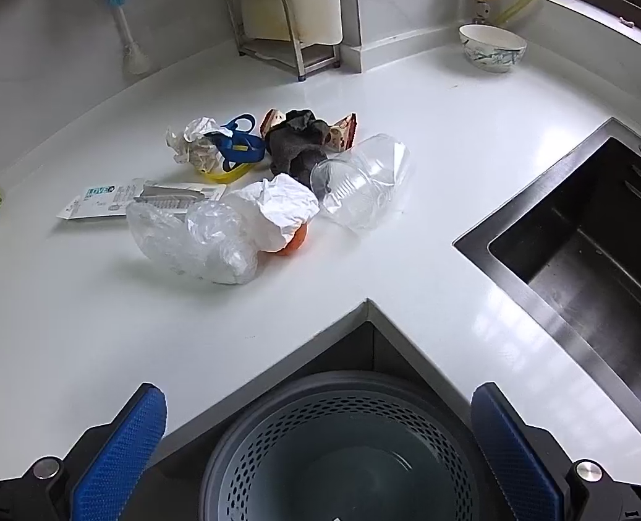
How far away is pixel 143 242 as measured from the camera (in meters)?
0.34

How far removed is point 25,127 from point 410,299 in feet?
2.26

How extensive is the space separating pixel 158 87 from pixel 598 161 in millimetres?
752

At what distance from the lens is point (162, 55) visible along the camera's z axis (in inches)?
23.20

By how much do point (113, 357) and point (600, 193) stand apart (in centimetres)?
70.1

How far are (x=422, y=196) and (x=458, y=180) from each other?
0.05m

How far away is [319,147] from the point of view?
0.38 m

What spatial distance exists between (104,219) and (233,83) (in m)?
0.33

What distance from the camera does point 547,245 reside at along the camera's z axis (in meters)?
0.50

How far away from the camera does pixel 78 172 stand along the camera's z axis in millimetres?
502

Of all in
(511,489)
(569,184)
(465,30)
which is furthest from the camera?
(465,30)

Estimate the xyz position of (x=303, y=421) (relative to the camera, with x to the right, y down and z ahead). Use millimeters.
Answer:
(-19, 174, 389)

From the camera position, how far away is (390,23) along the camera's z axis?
0.54 meters

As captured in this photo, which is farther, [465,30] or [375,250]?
[465,30]

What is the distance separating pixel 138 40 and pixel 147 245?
467 millimetres

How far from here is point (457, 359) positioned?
268 mm

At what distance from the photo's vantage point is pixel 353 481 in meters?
0.47

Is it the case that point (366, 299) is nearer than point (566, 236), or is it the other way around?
point (366, 299)

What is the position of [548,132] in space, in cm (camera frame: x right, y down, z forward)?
(30.9, -18.1, 43.2)

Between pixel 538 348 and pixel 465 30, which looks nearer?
pixel 538 348

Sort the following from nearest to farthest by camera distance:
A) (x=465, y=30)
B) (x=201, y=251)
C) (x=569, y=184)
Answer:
(x=201, y=251) < (x=569, y=184) < (x=465, y=30)

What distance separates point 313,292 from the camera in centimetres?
32.0

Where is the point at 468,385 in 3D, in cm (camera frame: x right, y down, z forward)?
(11.0, 9.1, 25.4)
